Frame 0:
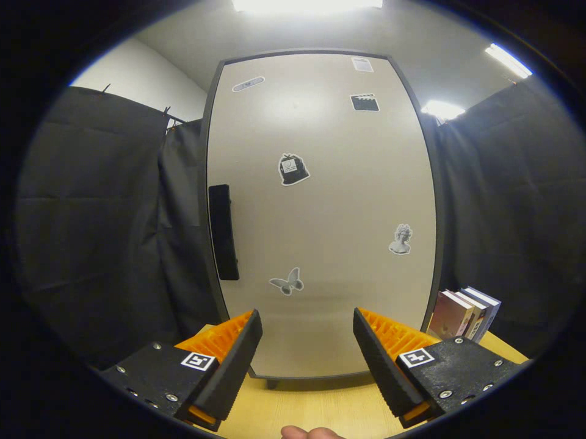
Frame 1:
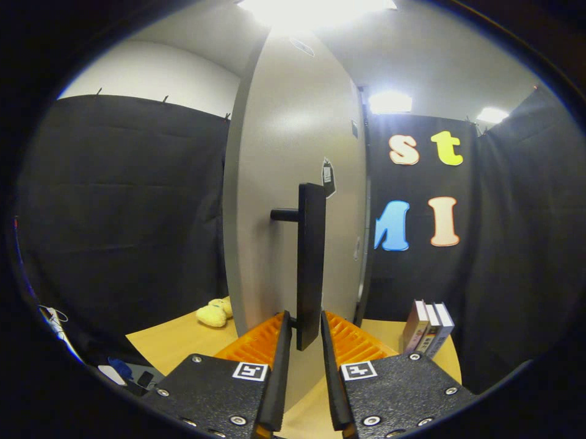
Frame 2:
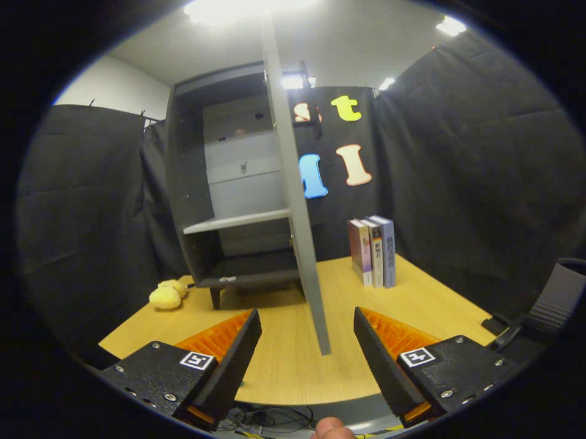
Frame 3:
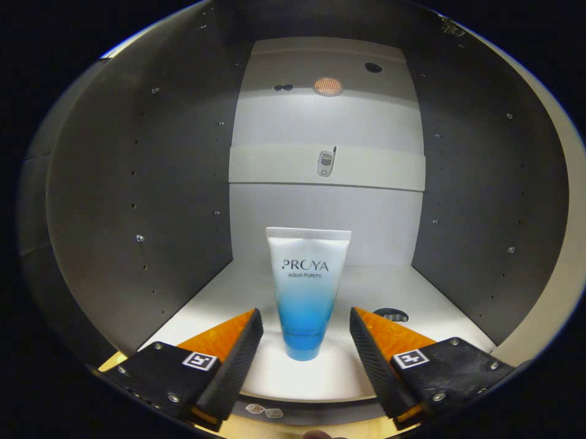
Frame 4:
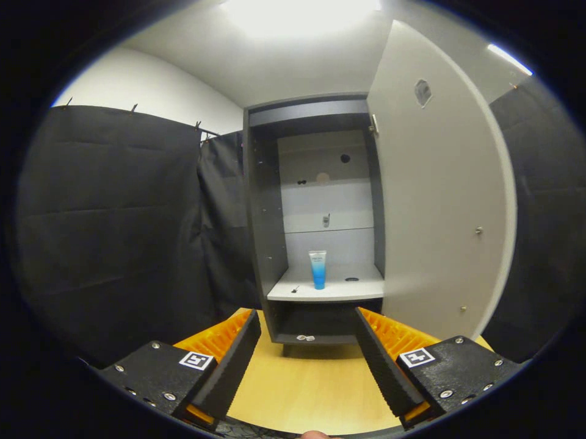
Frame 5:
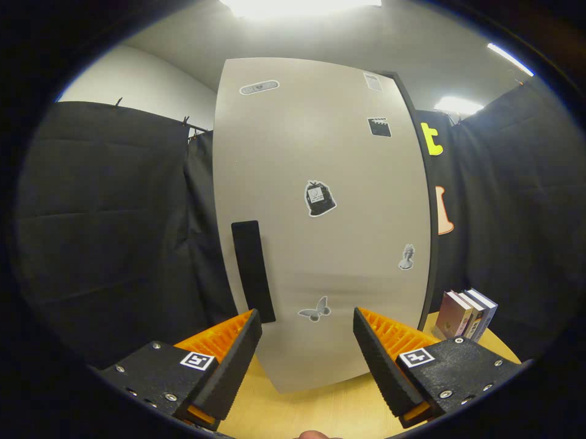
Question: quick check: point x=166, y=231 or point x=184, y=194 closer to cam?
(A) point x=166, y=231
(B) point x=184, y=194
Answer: (A) point x=166, y=231

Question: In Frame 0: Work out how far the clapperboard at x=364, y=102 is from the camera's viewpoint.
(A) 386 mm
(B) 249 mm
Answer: (B) 249 mm

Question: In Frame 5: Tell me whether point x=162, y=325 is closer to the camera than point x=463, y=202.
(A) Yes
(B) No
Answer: (A) Yes

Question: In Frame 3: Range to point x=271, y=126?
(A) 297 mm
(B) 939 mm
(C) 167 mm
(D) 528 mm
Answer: (A) 297 mm

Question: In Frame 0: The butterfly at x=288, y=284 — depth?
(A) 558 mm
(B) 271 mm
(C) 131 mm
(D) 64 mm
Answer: (B) 271 mm

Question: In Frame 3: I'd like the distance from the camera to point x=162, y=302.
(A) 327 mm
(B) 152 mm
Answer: (B) 152 mm

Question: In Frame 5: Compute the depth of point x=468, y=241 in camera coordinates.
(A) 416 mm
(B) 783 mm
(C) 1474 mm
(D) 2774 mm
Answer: (B) 783 mm

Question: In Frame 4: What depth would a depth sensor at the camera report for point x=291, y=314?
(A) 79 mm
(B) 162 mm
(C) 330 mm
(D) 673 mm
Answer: (D) 673 mm

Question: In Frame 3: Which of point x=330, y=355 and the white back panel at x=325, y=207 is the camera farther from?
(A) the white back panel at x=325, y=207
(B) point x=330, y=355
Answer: (A) the white back panel at x=325, y=207

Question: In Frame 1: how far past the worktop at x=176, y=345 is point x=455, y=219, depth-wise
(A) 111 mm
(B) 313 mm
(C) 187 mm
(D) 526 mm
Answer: (B) 313 mm

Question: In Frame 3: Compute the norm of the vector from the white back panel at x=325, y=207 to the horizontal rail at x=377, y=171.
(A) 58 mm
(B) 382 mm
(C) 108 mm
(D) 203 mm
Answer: (C) 108 mm

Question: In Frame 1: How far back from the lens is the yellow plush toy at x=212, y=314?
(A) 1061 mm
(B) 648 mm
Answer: (B) 648 mm

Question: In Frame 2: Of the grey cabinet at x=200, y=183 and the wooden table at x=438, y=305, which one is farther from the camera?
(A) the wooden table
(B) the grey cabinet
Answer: (B) the grey cabinet

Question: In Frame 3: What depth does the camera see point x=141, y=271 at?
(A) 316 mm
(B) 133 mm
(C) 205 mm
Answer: (B) 133 mm

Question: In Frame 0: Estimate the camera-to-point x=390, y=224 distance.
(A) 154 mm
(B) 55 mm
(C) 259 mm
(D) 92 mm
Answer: (C) 259 mm

